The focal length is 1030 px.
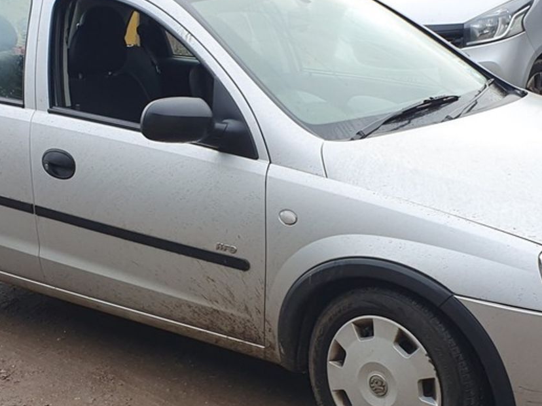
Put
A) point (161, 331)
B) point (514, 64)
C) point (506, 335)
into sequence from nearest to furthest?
point (506, 335)
point (161, 331)
point (514, 64)

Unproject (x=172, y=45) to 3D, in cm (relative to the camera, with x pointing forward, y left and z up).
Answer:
(452, 43, 68)

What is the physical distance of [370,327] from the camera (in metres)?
3.49

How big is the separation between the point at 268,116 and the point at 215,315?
2.61 feet

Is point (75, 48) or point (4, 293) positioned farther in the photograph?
point (4, 293)

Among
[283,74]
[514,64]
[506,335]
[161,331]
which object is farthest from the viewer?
[514,64]

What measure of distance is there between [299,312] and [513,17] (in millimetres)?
5950

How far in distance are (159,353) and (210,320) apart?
806 mm

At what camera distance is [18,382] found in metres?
4.48

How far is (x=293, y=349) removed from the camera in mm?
3755

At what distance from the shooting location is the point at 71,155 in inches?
168

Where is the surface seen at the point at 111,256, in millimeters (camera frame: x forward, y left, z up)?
(4230, 656, -223)

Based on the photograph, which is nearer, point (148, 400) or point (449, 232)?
point (449, 232)

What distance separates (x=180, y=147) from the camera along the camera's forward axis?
3974 millimetres

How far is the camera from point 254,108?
3.80 metres

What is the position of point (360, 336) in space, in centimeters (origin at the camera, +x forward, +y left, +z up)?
(351, -31, -46)

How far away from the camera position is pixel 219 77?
12.8 feet

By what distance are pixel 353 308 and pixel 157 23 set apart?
151cm

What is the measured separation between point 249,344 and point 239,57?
1.09 m

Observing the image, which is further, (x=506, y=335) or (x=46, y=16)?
(x=46, y=16)

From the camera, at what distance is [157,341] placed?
15.9 ft

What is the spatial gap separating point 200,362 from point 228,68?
1.41 m

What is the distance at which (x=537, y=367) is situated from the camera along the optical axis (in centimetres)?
314
